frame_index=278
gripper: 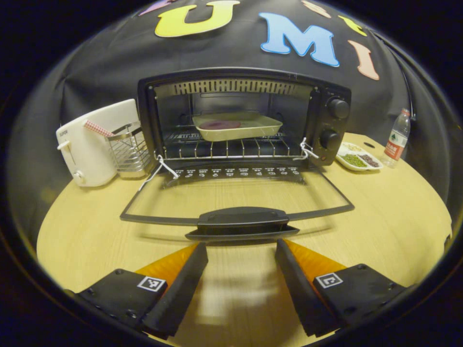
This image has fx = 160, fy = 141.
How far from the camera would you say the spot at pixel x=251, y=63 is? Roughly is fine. 0.39 m
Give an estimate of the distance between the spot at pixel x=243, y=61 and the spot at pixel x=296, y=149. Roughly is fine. 0.41 m
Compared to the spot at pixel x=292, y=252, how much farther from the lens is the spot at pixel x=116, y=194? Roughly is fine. 0.13 m
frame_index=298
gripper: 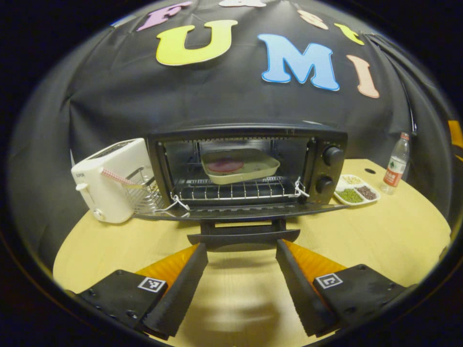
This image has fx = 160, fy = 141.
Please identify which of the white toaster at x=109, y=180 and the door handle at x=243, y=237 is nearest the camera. the door handle
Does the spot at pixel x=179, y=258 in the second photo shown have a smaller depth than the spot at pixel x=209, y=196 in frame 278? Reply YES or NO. YES
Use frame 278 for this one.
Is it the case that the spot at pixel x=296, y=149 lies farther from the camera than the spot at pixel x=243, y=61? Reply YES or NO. NO
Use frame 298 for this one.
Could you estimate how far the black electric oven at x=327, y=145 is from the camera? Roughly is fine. 0.22 m
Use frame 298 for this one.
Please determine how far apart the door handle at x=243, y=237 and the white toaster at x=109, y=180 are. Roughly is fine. 0.29 m
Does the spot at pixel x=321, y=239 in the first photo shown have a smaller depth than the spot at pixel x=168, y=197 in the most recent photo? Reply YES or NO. YES
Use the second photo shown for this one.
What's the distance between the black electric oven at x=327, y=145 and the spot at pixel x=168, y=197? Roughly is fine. 0.32 m
